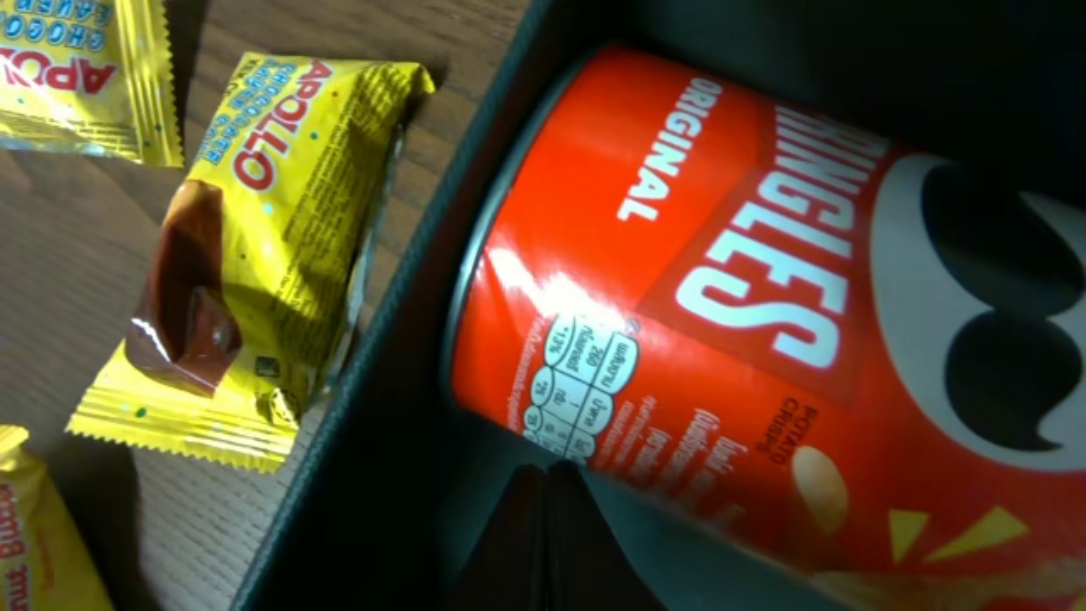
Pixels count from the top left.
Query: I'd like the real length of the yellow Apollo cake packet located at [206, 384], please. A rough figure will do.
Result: 0.10m
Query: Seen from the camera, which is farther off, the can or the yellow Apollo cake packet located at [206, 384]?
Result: the yellow Apollo cake packet
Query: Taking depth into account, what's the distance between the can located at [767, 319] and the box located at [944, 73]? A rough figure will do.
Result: 0.09m
